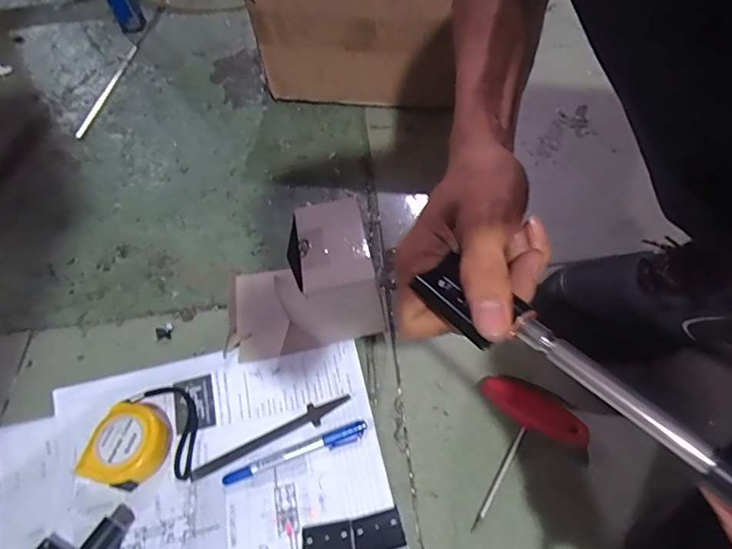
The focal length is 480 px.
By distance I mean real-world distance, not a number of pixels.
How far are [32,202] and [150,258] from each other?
0.203 m

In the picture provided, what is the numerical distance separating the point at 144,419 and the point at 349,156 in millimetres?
403

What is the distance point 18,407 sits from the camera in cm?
46.9

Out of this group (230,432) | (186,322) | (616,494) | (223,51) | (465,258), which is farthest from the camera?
(223,51)

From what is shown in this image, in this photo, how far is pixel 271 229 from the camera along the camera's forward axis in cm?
59.1

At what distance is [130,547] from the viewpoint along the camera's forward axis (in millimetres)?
392

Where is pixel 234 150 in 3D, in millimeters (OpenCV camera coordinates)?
(-185, -174, 676)

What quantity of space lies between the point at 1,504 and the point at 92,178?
0.423 m

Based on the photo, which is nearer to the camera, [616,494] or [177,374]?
[616,494]

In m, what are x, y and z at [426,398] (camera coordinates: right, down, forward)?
(0.056, 0.116, 0.452)

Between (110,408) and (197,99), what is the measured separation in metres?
0.500

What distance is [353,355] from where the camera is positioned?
1.555 ft

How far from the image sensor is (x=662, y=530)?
1.109ft

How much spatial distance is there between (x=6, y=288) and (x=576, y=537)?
2.095 ft

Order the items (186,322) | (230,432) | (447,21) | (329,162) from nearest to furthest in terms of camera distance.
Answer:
1. (230,432)
2. (186,322)
3. (447,21)
4. (329,162)

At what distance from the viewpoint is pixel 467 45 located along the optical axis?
31.5cm

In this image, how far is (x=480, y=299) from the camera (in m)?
0.232

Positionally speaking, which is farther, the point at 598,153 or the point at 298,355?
the point at 598,153

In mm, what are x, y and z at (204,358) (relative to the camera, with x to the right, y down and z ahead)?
(-159, 83, 476)

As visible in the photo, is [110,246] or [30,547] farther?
[110,246]

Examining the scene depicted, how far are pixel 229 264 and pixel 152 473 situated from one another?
232mm

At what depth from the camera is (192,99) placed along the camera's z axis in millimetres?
749

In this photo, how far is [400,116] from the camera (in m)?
0.666
